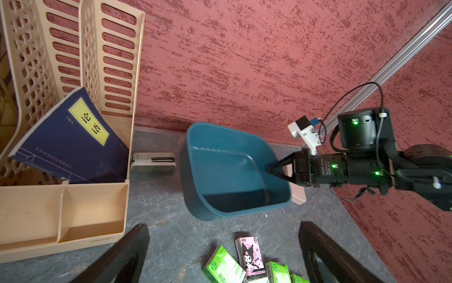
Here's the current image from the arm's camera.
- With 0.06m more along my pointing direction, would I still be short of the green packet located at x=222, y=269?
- yes
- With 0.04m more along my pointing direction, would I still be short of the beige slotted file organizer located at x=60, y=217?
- yes
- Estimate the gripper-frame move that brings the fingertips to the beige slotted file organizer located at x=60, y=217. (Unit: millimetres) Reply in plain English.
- The hand-frame displacement from the fingertips to the beige slotted file organizer located at x=60, y=217 is 235mm to the left, 107mm down and 94mm forward.
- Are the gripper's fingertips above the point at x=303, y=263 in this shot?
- Yes.
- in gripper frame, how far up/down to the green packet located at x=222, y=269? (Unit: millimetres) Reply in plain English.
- The up/down move of the end effector in its own frame that lines it up with the green packet located at x=222, y=269 is 268mm down.
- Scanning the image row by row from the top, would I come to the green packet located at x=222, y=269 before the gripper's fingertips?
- No.
